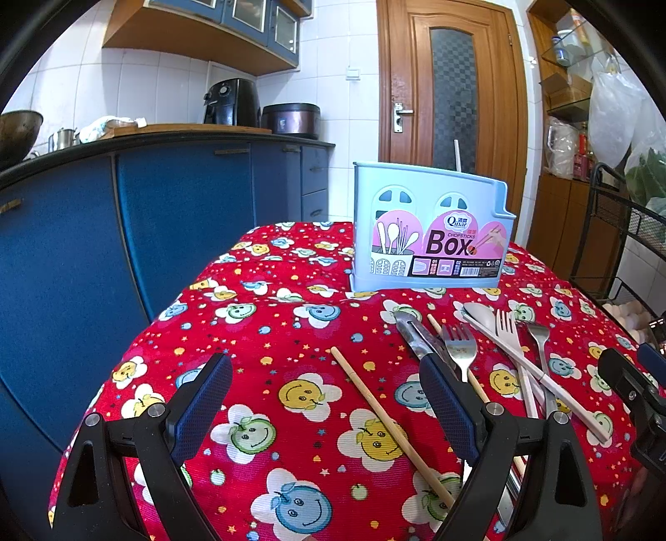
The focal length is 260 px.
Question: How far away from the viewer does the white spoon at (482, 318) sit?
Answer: Along the camera's viewing axis, the white spoon at (482, 318) is 21.1 centimetres out.

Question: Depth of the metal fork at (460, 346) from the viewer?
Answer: From the viewpoint of this photo, the metal fork at (460, 346) is 15.9 centimetres away.

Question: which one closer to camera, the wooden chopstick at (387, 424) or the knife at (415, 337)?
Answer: In the comparison between the wooden chopstick at (387, 424) and the knife at (415, 337), the closer to the camera is the wooden chopstick.

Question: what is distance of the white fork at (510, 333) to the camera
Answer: The camera's distance to the white fork at (510, 333) comes out to 18.7 centimetres.

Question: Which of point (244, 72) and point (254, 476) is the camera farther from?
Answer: Between point (244, 72) and point (254, 476), the one lying at greater depth is point (244, 72).

